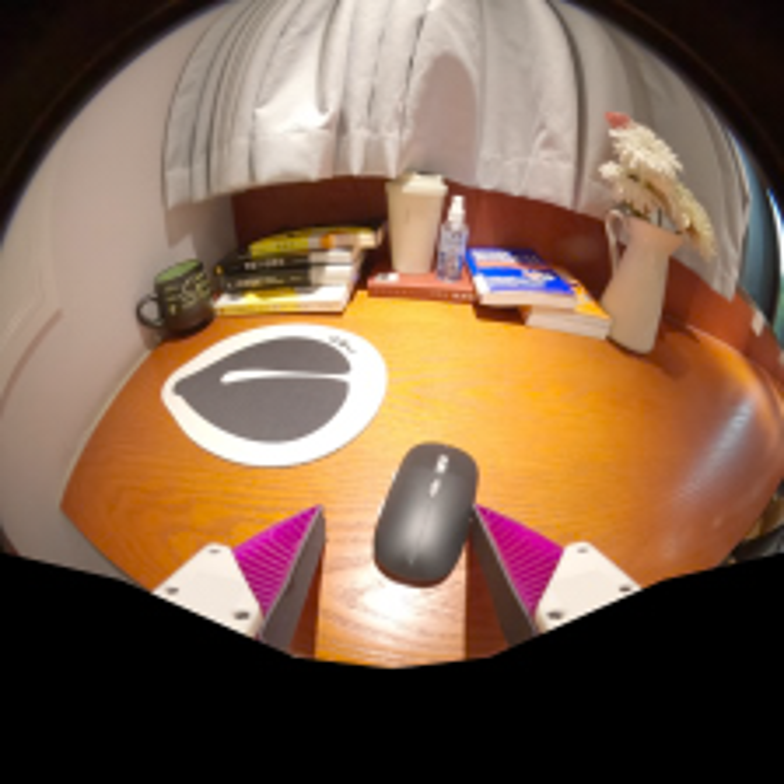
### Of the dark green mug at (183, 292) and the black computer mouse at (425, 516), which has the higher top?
the dark green mug

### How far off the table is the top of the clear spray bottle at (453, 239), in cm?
15.2 centimetres

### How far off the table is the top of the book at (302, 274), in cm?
5.3 centimetres

